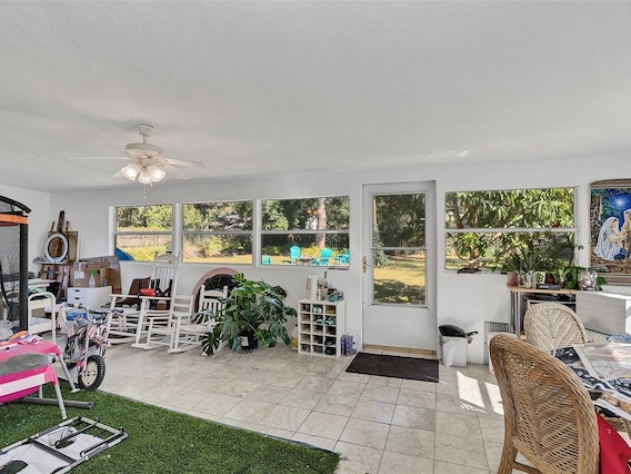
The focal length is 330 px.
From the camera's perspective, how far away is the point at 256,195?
4.81m

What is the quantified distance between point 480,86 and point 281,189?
3151 mm

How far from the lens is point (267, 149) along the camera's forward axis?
10.6ft

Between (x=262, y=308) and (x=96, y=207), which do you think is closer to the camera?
(x=262, y=308)

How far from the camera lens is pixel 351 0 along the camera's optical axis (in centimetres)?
122

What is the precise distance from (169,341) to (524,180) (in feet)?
16.1

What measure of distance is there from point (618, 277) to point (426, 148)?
7.85 feet

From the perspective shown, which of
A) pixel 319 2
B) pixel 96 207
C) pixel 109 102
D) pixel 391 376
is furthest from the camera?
pixel 96 207

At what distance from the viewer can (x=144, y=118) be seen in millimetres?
2423

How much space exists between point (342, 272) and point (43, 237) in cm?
567

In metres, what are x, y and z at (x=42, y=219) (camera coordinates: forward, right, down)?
(6.12, -4.93, -0.31)

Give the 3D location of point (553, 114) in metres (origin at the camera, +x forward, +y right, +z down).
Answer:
(2.21, 1.67, -0.86)

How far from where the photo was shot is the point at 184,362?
3.80m

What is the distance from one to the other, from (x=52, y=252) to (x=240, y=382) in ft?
16.2

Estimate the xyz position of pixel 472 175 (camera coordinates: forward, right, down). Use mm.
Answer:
(3711, 1837, -718)

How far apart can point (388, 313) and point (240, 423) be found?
2.27m

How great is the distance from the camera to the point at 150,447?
7.22 ft

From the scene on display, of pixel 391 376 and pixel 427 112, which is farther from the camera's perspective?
pixel 391 376

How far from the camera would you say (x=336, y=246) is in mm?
4417

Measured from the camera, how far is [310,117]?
94.1 inches

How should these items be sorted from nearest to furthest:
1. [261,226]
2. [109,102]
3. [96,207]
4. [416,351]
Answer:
[109,102] → [416,351] → [261,226] → [96,207]

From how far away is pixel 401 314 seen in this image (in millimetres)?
4082

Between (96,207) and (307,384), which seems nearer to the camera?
(307,384)
